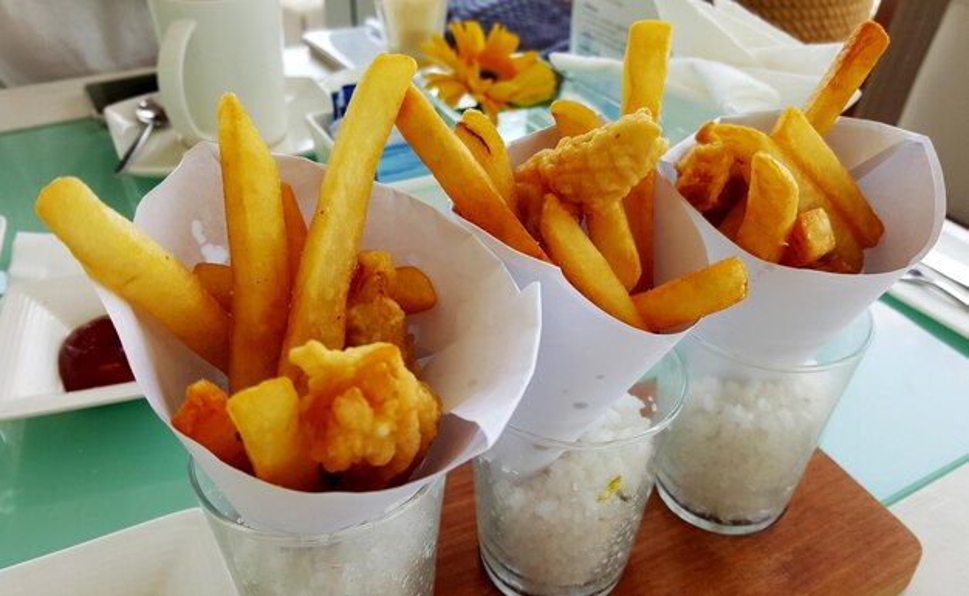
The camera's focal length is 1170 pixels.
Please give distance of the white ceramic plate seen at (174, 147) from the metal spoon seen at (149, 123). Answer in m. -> 0.024
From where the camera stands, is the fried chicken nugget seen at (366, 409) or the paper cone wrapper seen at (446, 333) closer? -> fried chicken nugget
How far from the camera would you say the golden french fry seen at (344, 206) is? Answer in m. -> 0.345
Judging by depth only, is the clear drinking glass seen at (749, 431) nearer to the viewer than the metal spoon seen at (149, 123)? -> yes
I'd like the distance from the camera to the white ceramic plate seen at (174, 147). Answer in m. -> 0.678
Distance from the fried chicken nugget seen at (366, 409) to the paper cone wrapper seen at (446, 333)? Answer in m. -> 0.079
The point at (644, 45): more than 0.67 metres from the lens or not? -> no
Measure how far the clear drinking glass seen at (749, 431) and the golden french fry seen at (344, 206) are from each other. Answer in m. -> 0.186
